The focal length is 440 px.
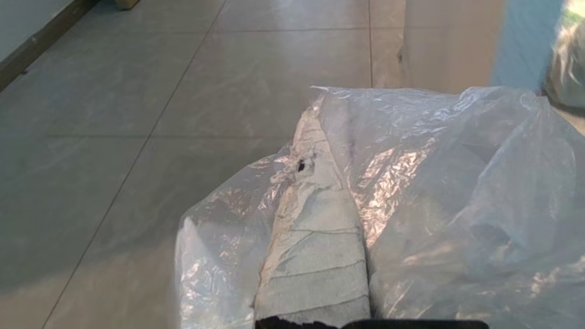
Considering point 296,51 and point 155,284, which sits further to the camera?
point 296,51

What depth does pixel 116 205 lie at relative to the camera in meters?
1.034

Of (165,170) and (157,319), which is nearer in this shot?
(157,319)

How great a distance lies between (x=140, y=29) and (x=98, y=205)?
0.925m

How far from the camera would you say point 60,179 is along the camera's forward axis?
1115 mm

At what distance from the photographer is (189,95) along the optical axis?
1337mm

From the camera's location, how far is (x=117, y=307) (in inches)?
33.23

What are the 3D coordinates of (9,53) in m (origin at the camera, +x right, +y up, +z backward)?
(-0.959, 0.376, -1.495)

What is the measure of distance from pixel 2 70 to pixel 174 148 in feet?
2.470

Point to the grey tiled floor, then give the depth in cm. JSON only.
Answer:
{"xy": [77, 129], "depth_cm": 126.4}

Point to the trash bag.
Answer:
[484,216]

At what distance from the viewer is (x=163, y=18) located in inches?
69.49

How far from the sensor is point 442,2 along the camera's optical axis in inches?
19.00

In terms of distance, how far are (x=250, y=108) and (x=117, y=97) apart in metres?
0.437

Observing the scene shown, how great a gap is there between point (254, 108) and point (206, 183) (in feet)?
0.993

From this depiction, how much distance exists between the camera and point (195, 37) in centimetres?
161.9

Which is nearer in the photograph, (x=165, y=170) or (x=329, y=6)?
(x=165, y=170)

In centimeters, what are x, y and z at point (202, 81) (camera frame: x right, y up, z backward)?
(-28.6, 26.5, -139.0)

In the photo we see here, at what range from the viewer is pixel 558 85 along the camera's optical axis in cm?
115.7
